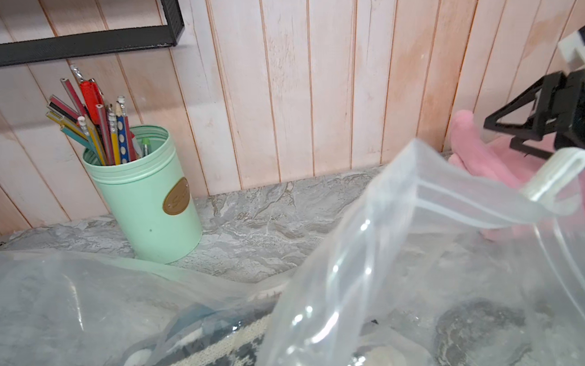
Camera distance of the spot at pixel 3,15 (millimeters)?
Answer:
394 mm.
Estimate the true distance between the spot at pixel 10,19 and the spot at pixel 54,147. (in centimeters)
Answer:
16 cm.
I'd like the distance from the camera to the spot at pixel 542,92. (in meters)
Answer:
0.33 m.
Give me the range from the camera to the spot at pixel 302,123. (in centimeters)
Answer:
53 cm.
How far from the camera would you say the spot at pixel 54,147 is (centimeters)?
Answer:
47 cm.
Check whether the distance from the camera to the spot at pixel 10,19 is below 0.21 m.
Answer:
No.
